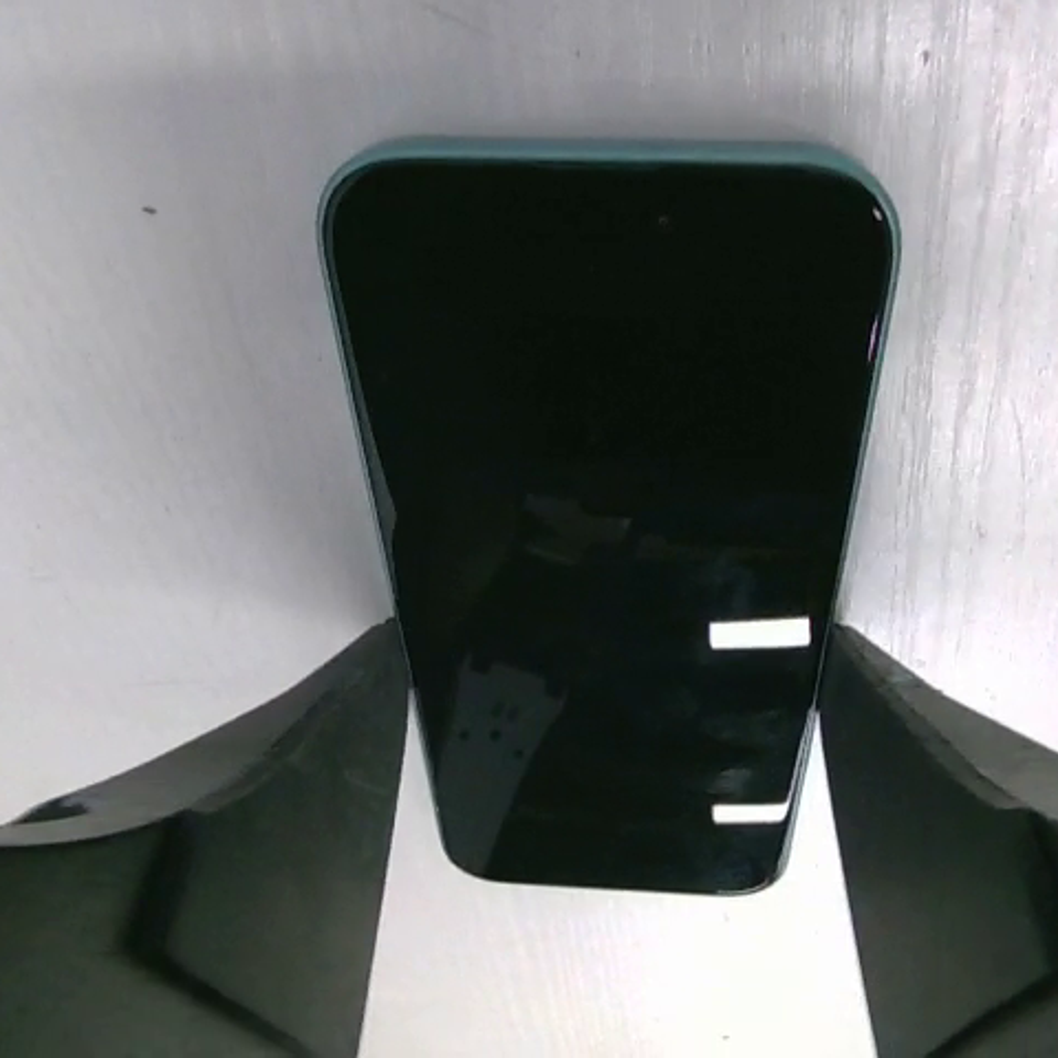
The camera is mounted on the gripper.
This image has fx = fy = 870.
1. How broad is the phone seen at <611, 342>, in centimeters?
roughly 6.4 cm
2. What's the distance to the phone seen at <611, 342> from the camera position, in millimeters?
roughly 103 mm
